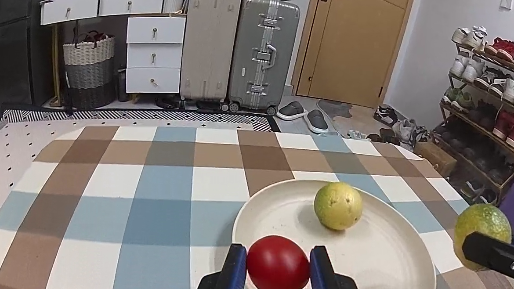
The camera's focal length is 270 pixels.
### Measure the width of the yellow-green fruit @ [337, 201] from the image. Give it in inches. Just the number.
2.1

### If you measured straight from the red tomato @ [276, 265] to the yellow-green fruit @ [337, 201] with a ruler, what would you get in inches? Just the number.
7.3

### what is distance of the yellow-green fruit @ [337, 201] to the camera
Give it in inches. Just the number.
11.1

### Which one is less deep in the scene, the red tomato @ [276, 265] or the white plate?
red tomato

